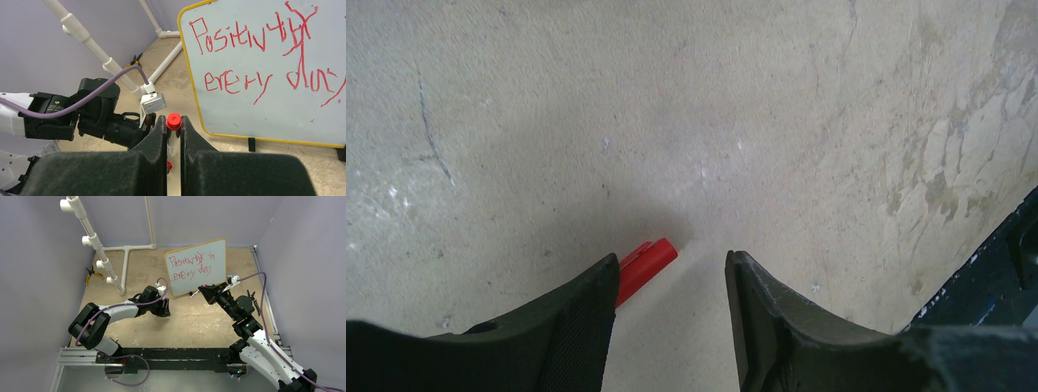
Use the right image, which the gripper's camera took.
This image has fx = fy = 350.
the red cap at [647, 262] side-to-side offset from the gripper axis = 1.5 cm to the left
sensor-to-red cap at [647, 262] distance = 15.5 cm
